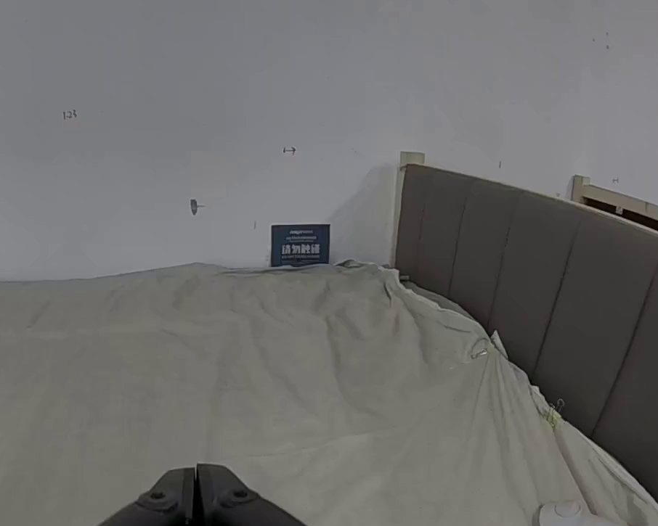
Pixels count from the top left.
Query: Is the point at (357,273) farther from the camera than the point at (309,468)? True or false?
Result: true
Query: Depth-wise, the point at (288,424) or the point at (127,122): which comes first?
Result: the point at (288,424)
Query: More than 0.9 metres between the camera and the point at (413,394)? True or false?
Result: false
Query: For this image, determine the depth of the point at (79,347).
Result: 0.638 metres
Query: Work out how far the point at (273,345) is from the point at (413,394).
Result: 0.261 metres
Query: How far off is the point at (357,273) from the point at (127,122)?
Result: 0.756 metres
